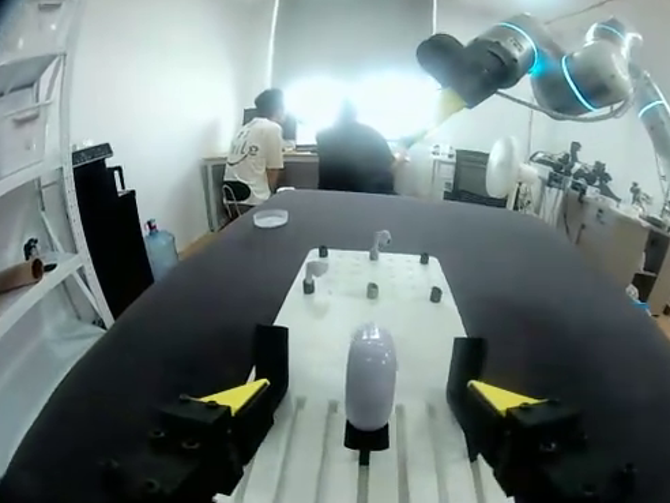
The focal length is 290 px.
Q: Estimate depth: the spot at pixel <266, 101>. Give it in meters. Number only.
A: 1.633
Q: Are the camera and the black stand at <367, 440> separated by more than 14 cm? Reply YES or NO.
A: NO
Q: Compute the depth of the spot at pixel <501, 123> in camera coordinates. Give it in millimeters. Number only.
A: 2281
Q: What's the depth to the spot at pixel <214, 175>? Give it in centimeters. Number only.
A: 235.0
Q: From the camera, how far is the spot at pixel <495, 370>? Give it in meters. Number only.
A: 0.176
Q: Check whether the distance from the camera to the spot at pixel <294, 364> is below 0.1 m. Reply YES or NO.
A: NO
